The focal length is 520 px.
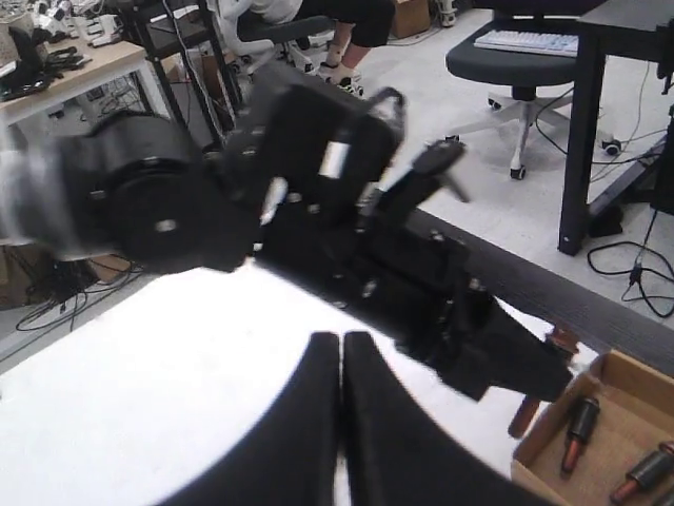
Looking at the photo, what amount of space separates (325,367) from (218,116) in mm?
2551

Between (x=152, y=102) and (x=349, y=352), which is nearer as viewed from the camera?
(x=349, y=352)

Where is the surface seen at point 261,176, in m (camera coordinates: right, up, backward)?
(-0.037, 0.026, -0.253)

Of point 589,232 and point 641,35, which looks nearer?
point 641,35

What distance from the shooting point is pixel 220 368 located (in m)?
0.61

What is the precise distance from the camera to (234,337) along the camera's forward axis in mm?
638

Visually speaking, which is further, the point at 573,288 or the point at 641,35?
the point at 641,35

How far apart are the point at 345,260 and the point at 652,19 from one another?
1240 millimetres

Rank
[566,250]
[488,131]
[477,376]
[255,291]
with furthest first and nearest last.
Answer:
[488,131], [566,250], [255,291], [477,376]

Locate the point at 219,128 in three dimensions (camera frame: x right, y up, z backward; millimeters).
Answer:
(-574, 490, -2513)

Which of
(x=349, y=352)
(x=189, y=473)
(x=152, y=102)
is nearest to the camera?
(x=349, y=352)

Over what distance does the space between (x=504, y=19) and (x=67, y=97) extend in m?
1.60

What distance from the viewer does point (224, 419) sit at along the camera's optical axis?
1.808ft

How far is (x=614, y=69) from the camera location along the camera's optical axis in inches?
97.81

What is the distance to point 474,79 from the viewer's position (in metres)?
1.86

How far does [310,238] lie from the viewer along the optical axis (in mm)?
270

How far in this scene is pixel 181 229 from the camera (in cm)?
26.0

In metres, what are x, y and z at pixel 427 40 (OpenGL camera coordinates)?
(0.547, 1.150, -3.167)

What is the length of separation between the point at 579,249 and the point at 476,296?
1.51 metres

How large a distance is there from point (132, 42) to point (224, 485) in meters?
2.00

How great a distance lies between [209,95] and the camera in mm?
2440

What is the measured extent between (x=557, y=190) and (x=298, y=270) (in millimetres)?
1786

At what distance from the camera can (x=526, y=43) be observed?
1.82 m
